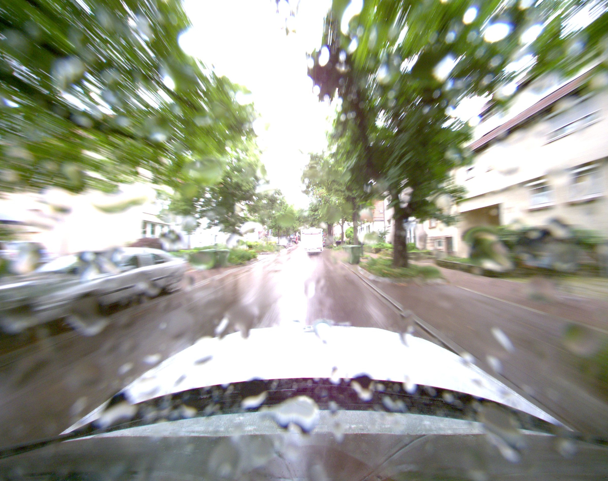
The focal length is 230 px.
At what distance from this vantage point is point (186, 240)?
969 inches

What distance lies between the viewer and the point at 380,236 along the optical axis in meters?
26.3

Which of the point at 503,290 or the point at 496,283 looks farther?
the point at 496,283

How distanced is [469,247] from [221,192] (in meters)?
17.6

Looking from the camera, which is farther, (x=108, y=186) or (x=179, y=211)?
(x=179, y=211)

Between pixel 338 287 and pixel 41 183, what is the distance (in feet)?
28.3

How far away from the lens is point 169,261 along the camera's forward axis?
699 cm

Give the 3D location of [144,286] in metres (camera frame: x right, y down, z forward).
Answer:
(-4.14, 1.18, 5.74)

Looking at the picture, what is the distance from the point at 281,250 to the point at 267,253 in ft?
33.9

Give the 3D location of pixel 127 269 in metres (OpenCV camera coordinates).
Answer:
(-4.17, 0.70, 5.26)

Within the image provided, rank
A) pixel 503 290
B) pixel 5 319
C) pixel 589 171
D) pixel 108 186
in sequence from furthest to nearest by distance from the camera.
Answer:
pixel 589 171 > pixel 108 186 > pixel 503 290 > pixel 5 319

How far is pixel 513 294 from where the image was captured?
18.8 ft

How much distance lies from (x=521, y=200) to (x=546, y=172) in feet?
5.26

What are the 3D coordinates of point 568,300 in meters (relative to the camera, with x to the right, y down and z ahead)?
(5.73, 1.34, 5.02)

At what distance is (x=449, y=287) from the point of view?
661cm

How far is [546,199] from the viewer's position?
1025 cm

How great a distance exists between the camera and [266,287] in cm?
750

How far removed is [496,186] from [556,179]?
274 centimetres

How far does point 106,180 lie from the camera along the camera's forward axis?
716 cm

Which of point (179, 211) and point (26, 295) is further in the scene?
point (179, 211)

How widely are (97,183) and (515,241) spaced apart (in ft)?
38.4

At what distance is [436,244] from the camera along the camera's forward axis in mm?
18172

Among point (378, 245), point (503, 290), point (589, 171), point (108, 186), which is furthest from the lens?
point (378, 245)
